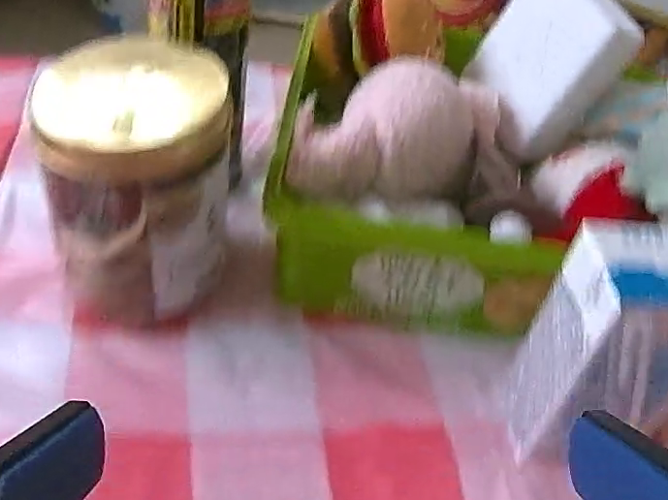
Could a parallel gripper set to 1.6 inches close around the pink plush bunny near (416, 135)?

no

